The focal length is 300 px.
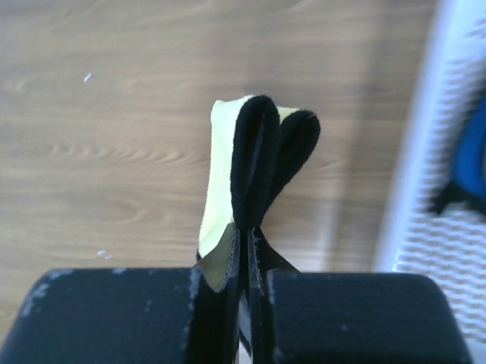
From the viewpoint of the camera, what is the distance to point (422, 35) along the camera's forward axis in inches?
11.89

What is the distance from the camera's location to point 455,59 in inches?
10.76

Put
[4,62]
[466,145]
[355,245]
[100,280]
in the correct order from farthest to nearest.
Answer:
[4,62], [355,245], [466,145], [100,280]

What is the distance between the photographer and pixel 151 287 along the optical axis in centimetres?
3.9

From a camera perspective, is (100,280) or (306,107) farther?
(306,107)

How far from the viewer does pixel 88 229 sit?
14.71 inches

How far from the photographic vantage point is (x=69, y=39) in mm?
369

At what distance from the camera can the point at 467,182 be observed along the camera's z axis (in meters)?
0.26

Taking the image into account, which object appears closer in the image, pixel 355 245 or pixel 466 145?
pixel 466 145

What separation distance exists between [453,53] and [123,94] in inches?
13.76

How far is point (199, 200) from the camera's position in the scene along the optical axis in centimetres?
34.7

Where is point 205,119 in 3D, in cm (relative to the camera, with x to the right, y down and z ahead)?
(-4.9, -5.8, 34.3)

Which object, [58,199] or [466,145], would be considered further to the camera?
[58,199]

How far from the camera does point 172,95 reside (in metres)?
0.35

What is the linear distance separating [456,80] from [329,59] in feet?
0.40

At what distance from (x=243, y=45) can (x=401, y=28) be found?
0.17 metres

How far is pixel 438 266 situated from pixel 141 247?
330 mm

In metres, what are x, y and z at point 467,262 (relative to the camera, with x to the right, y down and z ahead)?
(0.217, 0.094, 0.287)

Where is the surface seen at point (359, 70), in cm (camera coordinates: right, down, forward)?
(11.7, -10.4, 31.3)

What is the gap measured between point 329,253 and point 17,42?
46.7 cm

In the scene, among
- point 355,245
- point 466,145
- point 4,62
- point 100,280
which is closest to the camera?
point 100,280

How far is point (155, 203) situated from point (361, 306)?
344mm

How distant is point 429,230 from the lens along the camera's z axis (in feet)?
0.98
